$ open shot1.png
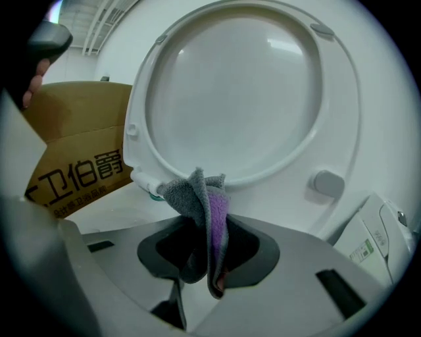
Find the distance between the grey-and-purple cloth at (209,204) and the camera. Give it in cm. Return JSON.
{"result_cm": 8.5}

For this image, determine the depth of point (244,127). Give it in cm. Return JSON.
{"result_cm": 9.8}

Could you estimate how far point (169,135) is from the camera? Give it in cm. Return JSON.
{"result_cm": 14.2}

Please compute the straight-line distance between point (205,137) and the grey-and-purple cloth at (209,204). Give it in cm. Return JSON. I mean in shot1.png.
{"result_cm": 7.9}

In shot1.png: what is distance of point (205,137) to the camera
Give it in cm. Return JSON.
{"result_cm": 12.0}

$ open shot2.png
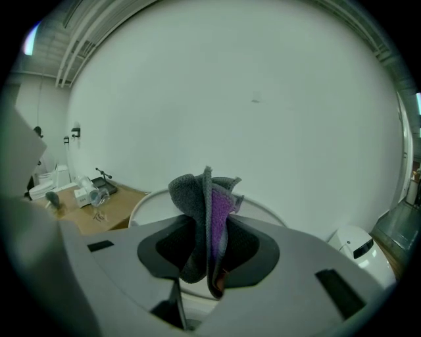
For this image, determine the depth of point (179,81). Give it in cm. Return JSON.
{"result_cm": 30.7}

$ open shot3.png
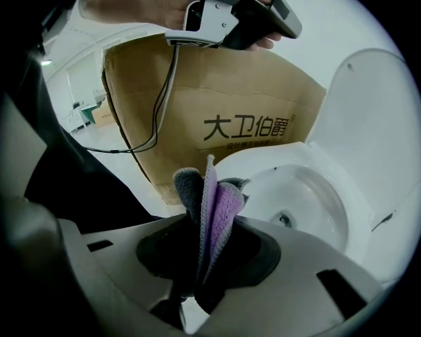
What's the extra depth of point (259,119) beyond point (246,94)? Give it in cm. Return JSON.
{"result_cm": 5.8}

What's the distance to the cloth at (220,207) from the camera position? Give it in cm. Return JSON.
{"result_cm": 8.1}

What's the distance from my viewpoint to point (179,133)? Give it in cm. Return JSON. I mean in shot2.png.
{"result_cm": 34.0}

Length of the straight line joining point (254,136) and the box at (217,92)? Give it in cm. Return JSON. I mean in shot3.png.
{"result_cm": 19.2}

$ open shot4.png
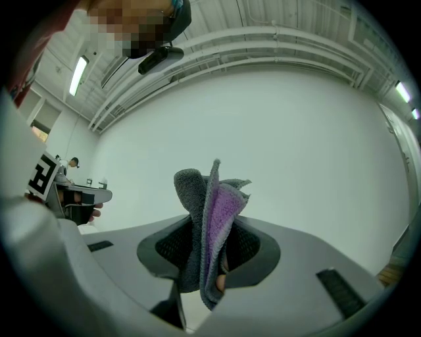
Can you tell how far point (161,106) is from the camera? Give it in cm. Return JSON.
{"result_cm": 109.4}

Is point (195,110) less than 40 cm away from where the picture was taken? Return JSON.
{"result": false}

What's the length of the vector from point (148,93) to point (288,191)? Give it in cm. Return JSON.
{"result_cm": 211.0}

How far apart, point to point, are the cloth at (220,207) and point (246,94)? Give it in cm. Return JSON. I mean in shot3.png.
{"result_cm": 28.4}

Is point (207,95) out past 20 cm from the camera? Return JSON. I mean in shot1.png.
{"result": false}

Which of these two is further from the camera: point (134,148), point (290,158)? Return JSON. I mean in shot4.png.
{"result": "point (134,148)"}

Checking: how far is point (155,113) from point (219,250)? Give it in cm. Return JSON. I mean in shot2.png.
{"result_cm": 46.1}

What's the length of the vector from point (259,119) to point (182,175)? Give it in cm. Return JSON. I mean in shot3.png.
{"result_cm": 31.1}

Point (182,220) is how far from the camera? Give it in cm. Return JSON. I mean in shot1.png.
{"result_cm": 8.3}

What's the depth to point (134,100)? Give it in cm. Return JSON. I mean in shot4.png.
{"result_cm": 128.7}

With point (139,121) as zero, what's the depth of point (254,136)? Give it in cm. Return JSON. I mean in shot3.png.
{"result_cm": 11.8}

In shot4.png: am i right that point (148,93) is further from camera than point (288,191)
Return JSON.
{"result": true}

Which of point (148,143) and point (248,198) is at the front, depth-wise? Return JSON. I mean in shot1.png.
{"result": "point (248,198)"}

